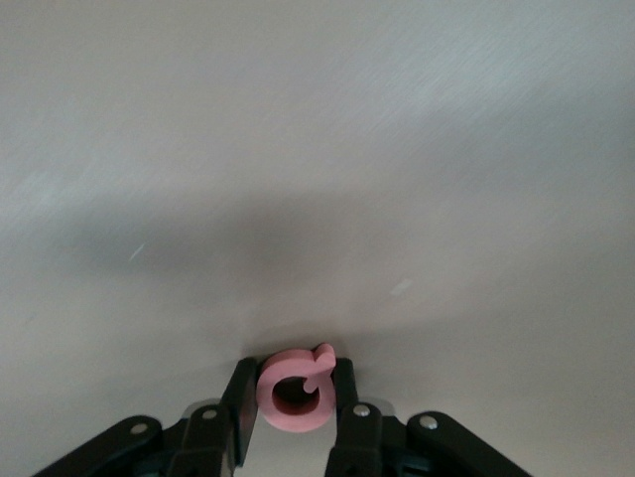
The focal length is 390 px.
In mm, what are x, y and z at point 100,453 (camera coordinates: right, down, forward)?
(-56, 55, 97)

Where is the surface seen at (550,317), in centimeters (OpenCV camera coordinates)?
(9.2, 3.1, 15.3)

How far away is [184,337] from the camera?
0.16m

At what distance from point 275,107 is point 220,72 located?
0.90 inches

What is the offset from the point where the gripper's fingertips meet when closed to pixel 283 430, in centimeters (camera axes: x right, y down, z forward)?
(-0.5, 2.2, 0.0)

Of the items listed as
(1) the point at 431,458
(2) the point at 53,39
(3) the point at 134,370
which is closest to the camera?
(1) the point at 431,458

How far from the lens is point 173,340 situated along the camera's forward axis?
156 millimetres

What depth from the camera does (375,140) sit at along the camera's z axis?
140 millimetres

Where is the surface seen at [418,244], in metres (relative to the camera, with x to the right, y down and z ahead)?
(0.038, 0.002, 0.148)

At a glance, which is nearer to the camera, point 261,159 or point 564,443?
point 261,159

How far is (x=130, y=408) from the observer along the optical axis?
0.533 feet

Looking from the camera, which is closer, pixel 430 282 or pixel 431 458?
pixel 431 458

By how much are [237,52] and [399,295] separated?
108 mm

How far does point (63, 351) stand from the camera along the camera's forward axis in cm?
15.7

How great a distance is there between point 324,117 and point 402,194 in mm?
40

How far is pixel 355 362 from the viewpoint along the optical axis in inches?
6.19

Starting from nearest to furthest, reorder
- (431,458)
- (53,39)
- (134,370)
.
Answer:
(431,458) < (53,39) < (134,370)

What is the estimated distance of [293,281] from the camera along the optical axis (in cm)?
15.1

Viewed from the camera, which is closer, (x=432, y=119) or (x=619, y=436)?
(x=432, y=119)

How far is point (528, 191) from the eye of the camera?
0.14 meters

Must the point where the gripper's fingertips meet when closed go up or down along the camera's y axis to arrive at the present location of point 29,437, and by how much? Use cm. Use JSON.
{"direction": "down", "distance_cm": 2.6}

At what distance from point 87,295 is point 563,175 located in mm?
190

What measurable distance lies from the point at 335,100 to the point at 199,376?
0.12 meters

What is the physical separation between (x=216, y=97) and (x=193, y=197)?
0.04 meters

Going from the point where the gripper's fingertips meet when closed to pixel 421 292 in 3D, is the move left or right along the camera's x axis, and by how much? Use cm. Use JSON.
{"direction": "right", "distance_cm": 5.1}

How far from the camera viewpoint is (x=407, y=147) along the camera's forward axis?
141 mm

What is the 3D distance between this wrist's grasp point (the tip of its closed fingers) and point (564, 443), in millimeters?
120
